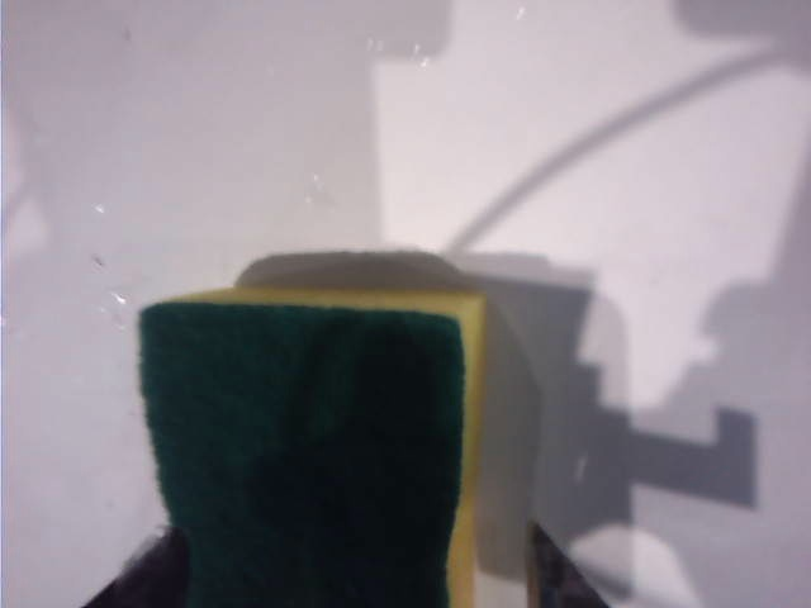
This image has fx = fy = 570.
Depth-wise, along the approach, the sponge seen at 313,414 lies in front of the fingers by 2 cm.
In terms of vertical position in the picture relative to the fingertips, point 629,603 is further down.
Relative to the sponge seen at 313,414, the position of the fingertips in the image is lower.
